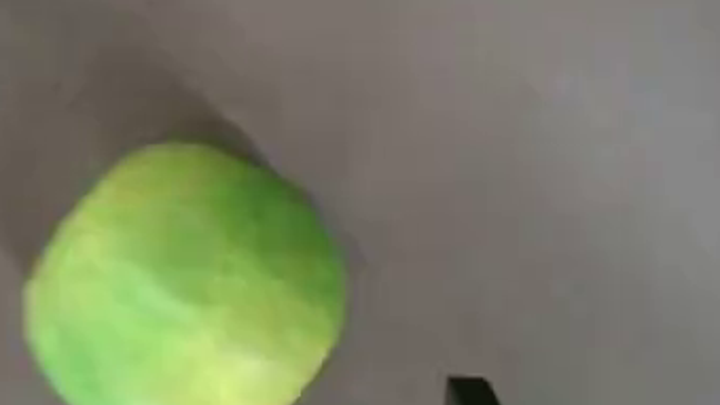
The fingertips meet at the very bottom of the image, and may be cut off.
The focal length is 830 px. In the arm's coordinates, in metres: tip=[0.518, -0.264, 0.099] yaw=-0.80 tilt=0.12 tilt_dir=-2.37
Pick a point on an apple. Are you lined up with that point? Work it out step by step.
Apple: pixel (185, 302)
Spot straight below the gripper: (217, 307)
Gap right in the picture ≈ -0.008 m
Gap up in the picture ≈ 0.001 m
Picture right, in the arm's axes = (cos(yaw), sin(yaw)) = (cos(-0.80), sin(-0.80)) = (0.697, -0.717)
Picture up, in the arm's axes = (-sin(yaw), cos(yaw)) = (0.717, 0.697)
Move = gap right · picture right + gap up · picture up = -0.008 · (0.697, -0.717) + 0.001 · (0.717, 0.697) = (-0.005, 0.006) m
New position = tip + move = (0.518, -0.264) + (-0.005, 0.006) = (0.513, -0.258) m
Distance to move = √((-0.005)² + 0.006²) = 0.008 m
Lined up (within 0.02 m)? 0.008 < 0.02, so yes
